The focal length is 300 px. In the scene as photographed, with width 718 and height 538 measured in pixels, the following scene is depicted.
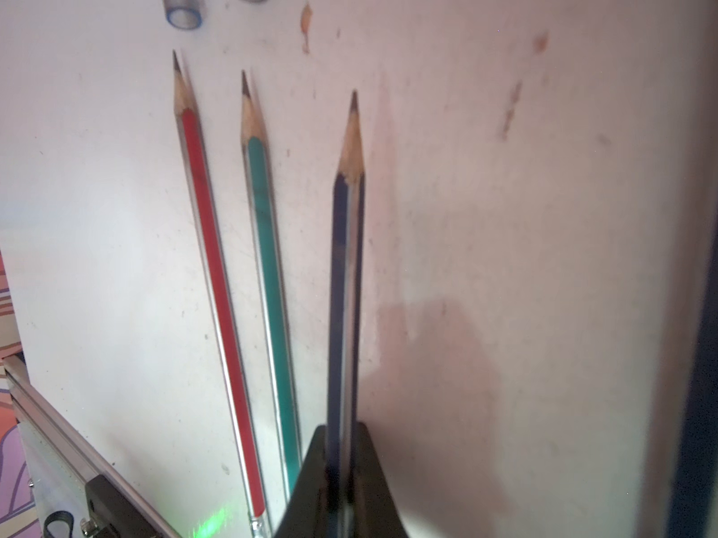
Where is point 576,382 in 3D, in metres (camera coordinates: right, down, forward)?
(0.047, 0.023, 0.067)

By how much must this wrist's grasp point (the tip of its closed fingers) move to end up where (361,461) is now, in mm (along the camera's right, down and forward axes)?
(5, -6, -20)

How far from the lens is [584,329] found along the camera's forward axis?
6.5 cm

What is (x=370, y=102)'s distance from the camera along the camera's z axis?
7.6 centimetres

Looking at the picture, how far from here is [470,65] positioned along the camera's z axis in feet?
0.214

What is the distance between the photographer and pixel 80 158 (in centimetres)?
15.1

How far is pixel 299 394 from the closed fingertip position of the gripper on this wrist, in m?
0.023

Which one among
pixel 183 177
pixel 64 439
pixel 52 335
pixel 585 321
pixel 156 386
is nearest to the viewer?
pixel 585 321

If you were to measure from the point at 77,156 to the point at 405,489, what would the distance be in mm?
211

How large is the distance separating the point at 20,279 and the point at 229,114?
283 millimetres

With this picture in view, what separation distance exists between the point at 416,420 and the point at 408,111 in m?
0.077

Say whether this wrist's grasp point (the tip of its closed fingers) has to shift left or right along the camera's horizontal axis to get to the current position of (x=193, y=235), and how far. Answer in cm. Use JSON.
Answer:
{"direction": "left", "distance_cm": 6.3}

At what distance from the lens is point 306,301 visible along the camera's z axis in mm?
98

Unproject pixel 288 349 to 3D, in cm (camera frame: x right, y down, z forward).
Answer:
(-2.5, 2.6, 10.6)

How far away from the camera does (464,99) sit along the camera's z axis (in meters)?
0.067

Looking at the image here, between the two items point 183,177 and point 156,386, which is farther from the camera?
point 156,386

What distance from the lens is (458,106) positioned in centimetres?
6.8

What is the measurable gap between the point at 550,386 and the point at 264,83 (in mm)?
107

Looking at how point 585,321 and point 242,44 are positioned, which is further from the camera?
point 242,44

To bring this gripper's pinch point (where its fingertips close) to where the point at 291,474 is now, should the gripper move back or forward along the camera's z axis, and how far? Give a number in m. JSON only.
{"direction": "forward", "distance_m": 0.018}

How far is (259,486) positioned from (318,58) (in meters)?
0.150

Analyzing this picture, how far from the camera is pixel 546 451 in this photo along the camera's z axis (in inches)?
2.86

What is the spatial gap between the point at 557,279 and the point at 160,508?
24.7 centimetres

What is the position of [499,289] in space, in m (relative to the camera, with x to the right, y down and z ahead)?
(0.032, 0.004, 0.071)

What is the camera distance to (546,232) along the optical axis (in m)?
0.065

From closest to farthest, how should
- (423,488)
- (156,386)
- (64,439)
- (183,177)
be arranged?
(423,488) → (183,177) → (156,386) → (64,439)
